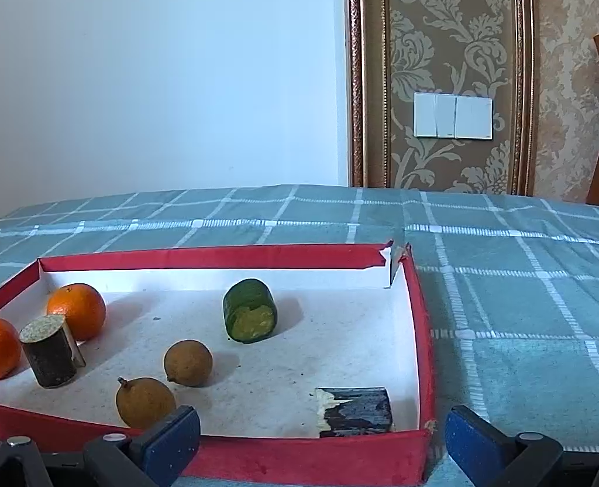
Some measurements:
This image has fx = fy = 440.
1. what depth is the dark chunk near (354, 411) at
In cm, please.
I'd estimate 16.1 centimetres.
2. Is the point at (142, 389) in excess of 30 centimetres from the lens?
no
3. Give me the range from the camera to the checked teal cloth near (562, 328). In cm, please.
Its depth is about 26.8 centimetres.
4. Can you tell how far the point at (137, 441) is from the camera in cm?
I'd say 9.0 centimetres.
